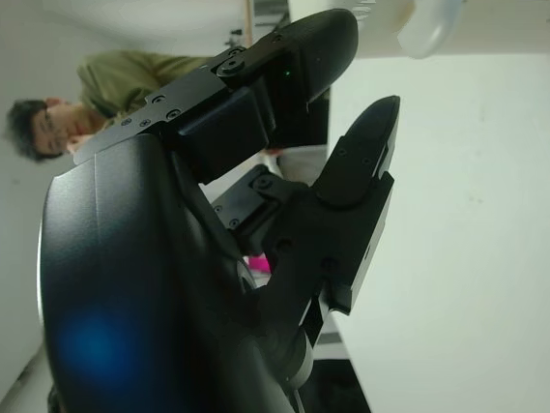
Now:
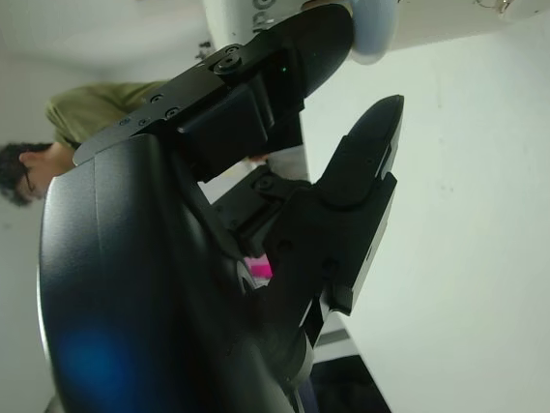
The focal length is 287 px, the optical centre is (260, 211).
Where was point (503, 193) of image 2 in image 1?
[531, 210]
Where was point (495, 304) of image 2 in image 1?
[502, 316]
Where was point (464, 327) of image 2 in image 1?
[465, 337]
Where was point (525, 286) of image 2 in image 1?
[536, 301]
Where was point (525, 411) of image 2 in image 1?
out of view
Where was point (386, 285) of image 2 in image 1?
[390, 291]
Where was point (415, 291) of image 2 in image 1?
[420, 299]
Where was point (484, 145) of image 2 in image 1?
[521, 162]
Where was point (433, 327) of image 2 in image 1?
[433, 335]
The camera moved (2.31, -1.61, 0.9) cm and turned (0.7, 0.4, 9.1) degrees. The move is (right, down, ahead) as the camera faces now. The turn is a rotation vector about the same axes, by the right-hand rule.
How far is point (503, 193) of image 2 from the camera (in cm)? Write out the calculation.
In image 1: (531, 210)
Lens distortion: small
Without the rotation = (531, 210) rotated by (-0.7, -0.4, -9.1) degrees = (524, 171)
Parallax in y = 171 - 193 = -22 px
Pixels from centre = 171 - 211 = -40 px
Depth = (focal length · move down - pixels from centre · move ahead) / parallax = (287 · (-1.61) - (-40) · 0.9) / (-22) = (-462.07 - (-36)) / (-22) = -426.07 / (-22) = 19.4 cm
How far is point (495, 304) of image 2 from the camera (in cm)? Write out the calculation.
In image 1: (502, 316)
Lens distortion: small
Without the rotation = (502, 316) rotated by (-0.7, -0.4, -9.1) degrees = (513, 280)
Parallax in y = 280 - 304 = -24 px
Pixels from centre = 280 - 211 = 69 px
Depth = (focal length · move down - pixels from centre · move ahead) / parallax = (287 · (-1.61) - 69 · 0.9) / (-24) = (-462.07 - 62.1) / (-24) = -524.17 / (-24) = 21.8 cm
